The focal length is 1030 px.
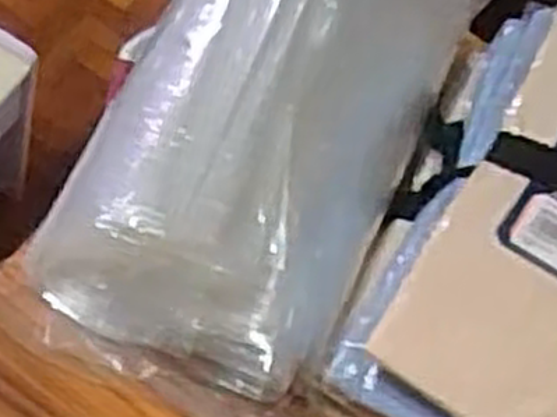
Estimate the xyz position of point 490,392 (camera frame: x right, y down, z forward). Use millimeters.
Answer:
(87, 78, 482)

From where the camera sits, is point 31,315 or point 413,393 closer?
point 413,393

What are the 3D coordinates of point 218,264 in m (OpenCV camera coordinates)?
(-0.030, 0.027, 0.516)

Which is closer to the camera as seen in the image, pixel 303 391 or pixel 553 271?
pixel 553 271

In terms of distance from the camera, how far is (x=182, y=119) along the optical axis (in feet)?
1.80

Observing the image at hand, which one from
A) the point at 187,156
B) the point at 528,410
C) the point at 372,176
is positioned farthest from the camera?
the point at 372,176

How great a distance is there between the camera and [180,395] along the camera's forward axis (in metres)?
0.58

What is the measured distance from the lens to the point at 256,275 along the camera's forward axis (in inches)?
21.09

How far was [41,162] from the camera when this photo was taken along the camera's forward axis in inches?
58.76

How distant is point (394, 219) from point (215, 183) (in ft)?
0.45

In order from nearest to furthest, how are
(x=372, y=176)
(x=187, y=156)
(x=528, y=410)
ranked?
(x=528, y=410), (x=187, y=156), (x=372, y=176)

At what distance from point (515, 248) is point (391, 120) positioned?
0.13m

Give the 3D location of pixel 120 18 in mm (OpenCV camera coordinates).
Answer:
(-253, -309, 1661)

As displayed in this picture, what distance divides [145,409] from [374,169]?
0.601ft

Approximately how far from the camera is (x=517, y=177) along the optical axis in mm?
522

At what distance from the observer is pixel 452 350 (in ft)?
1.59

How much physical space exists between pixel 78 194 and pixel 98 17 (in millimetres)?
1166

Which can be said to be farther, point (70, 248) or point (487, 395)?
point (70, 248)

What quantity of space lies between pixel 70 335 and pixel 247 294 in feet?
0.35

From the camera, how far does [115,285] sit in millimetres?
585

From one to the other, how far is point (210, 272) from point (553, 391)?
0.16 m

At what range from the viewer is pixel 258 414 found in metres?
0.58

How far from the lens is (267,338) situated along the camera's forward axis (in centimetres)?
55.3
